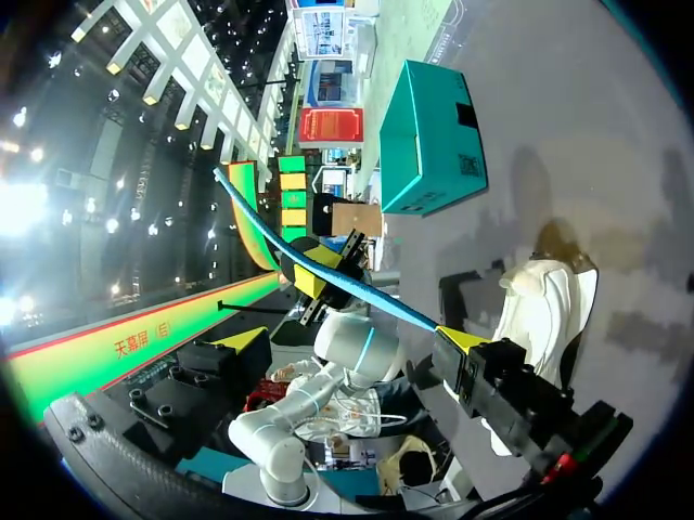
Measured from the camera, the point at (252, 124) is 7.04 m away.
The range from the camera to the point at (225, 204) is 6.71 m.
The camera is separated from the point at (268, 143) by 7.73 m.
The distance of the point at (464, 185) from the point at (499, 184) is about 0.07 m.
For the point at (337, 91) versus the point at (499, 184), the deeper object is the point at (337, 91).
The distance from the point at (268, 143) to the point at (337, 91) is 3.27 m.
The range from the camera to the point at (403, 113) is 0.58 m.
